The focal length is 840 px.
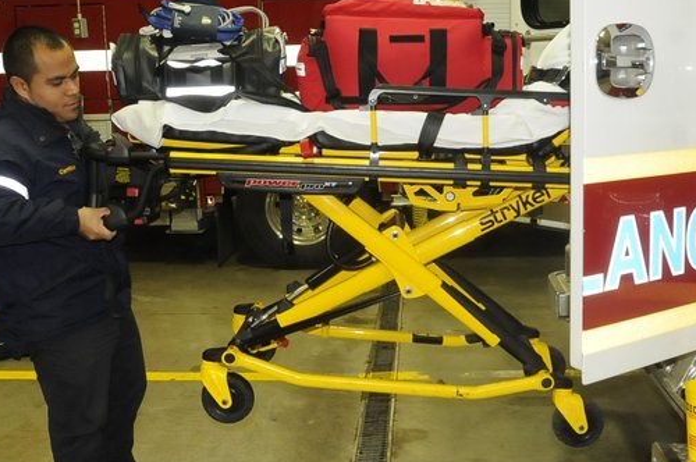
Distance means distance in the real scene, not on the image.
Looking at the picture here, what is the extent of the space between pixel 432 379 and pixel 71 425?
6.80ft

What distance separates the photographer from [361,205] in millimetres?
3221

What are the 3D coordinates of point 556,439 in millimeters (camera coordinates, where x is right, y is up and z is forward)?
(893, -893, 3574)

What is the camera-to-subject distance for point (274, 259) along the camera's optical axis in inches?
265

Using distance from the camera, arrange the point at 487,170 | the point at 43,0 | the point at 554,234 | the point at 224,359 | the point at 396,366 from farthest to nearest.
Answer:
1. the point at 554,234
2. the point at 43,0
3. the point at 396,366
4. the point at 224,359
5. the point at 487,170

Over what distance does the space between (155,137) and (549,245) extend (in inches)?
212

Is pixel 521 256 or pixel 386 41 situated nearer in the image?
pixel 386 41

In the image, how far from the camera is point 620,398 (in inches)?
157

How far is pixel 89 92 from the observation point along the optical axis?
684 centimetres

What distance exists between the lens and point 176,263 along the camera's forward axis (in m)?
7.37

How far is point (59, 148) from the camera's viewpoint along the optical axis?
2.74 metres

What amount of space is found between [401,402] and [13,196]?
6.99ft

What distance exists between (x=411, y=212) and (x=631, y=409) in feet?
9.22

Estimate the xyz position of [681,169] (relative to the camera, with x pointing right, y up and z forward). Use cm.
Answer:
(83, 15, 204)

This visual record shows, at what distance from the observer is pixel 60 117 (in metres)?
2.73

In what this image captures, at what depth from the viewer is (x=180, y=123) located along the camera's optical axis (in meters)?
2.82

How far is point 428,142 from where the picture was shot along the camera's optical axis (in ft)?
8.75

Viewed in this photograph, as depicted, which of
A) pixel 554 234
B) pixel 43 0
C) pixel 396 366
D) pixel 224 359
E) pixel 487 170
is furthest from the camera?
pixel 554 234

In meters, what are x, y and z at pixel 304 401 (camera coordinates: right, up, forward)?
(-0.21, -0.82, 4.07)

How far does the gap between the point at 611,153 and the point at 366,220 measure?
4.40ft

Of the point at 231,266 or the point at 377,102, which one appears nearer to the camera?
the point at 377,102

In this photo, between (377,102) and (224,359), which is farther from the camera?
(224,359)

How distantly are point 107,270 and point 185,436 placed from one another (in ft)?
4.06
